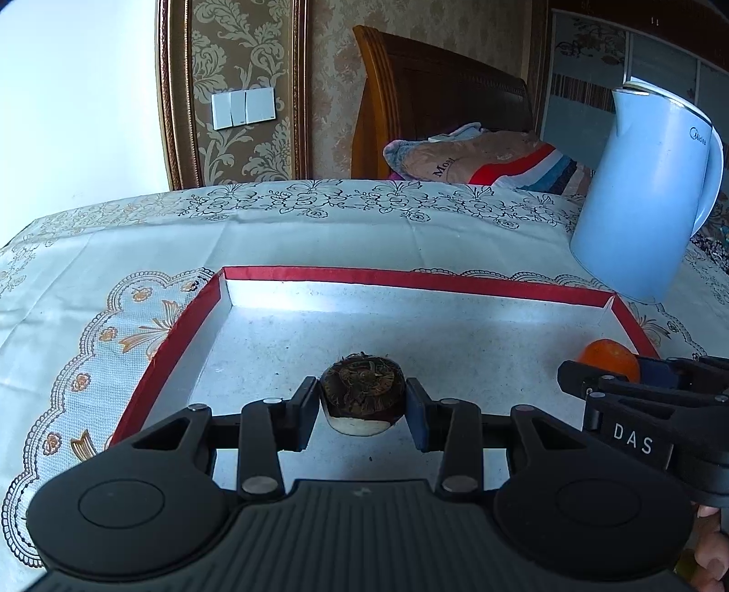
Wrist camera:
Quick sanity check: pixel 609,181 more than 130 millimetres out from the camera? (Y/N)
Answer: Y
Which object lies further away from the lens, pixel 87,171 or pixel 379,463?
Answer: Pixel 87,171
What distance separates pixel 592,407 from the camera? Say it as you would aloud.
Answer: One hundred twelve millimetres
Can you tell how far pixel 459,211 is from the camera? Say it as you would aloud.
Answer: Four hundred nineteen millimetres
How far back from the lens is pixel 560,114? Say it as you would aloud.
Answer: Two thousand six hundred thirteen millimetres
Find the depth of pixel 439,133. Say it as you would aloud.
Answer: One thousand two hundred thirty-one millimetres
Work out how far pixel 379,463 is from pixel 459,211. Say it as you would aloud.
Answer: Three hundred fifty millimetres
